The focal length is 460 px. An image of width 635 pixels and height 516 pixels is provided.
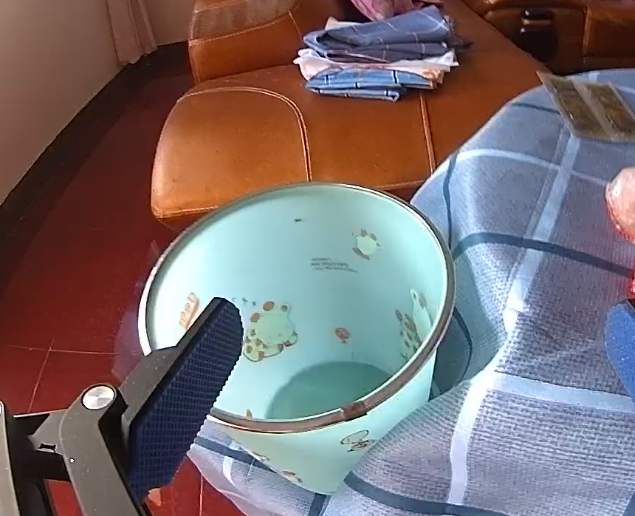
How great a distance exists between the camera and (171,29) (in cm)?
249.9

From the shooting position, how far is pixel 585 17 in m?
1.494

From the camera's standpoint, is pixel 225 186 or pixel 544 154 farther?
pixel 225 186

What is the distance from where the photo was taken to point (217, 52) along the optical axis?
1173mm

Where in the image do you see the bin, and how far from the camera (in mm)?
(305, 319), 475 mm

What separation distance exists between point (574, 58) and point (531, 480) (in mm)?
1991

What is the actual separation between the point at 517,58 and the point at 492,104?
0.275m

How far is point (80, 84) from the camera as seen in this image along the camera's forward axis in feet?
6.511

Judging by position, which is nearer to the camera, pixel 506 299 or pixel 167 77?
pixel 506 299

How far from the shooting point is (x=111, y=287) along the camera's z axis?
1220mm

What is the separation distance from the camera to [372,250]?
39.8cm

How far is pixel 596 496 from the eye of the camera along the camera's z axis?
18.3 centimetres

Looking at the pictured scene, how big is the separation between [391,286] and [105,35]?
2486mm

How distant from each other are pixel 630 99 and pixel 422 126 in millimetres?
525

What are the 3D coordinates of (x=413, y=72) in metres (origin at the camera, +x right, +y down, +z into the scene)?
(0.202, -0.407, 0.928)

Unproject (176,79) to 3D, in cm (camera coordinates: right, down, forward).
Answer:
(-84.8, -96.5, 239.6)

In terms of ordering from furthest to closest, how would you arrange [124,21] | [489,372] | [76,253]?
[124,21], [76,253], [489,372]

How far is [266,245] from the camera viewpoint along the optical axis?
410 millimetres
